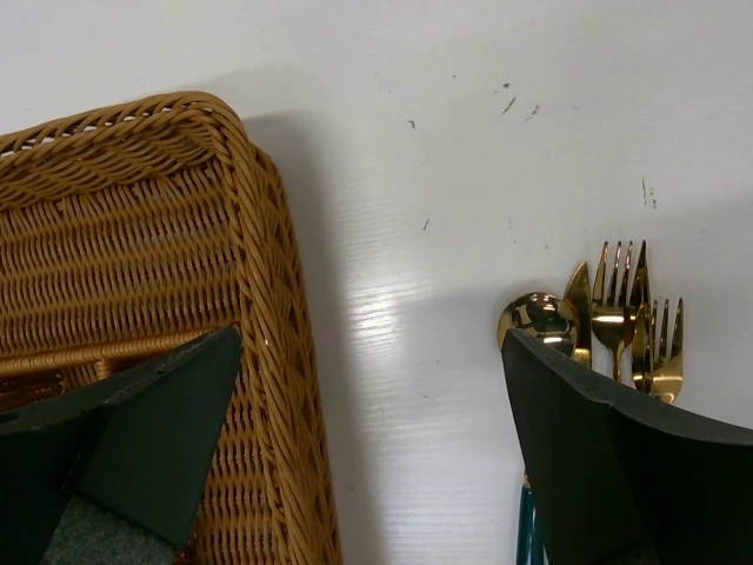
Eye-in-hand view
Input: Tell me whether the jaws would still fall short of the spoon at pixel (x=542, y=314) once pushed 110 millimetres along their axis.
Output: no
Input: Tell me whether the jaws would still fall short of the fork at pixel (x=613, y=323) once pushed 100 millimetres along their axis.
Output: no
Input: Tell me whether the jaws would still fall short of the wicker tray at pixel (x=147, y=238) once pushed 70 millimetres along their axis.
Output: yes
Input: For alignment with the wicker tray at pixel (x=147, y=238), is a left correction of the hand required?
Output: yes
